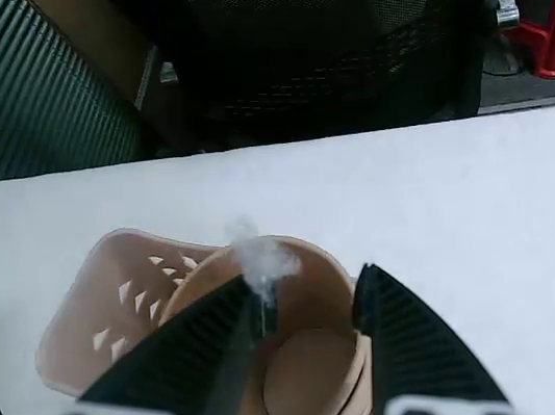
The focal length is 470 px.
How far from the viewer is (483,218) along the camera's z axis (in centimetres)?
34.3

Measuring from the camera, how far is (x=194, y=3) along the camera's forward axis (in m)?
0.487

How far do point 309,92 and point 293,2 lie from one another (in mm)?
141

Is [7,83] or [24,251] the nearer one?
[24,251]

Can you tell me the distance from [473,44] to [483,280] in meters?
0.332

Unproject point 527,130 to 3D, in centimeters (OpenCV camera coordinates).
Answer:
(19.2, -5.9, 36.0)

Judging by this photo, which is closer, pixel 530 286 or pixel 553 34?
pixel 530 286

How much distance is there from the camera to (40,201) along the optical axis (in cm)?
49.2

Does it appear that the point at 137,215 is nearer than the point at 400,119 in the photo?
Yes

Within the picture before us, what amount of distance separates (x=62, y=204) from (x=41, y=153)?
20.51 inches

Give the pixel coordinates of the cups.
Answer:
[303, 356]

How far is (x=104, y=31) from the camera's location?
1086 millimetres

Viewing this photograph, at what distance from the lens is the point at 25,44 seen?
898 millimetres

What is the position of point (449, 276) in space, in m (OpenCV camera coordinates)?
(0.121, 0.048, 0.334)

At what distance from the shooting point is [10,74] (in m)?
0.873

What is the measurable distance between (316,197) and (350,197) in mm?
29

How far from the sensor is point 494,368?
0.304m

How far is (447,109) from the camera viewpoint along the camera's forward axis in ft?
2.128

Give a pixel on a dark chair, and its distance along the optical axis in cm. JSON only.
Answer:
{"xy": [312, 44], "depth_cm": 53.5}
